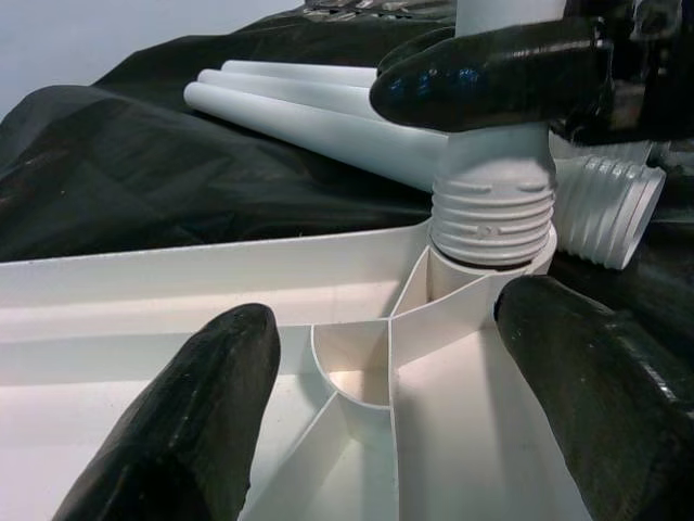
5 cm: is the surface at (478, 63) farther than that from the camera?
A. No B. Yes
B

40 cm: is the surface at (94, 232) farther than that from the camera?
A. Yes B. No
B

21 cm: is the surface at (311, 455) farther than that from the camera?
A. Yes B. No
B

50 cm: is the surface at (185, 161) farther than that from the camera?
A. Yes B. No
B

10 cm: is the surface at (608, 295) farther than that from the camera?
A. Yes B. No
A

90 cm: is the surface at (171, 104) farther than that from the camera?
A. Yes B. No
B

